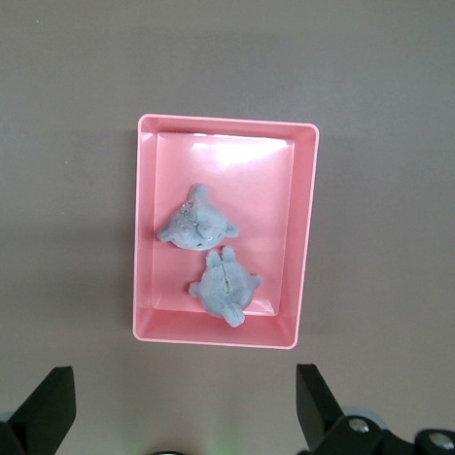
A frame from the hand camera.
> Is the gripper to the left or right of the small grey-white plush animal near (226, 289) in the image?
left
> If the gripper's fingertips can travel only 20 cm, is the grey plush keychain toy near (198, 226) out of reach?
yes
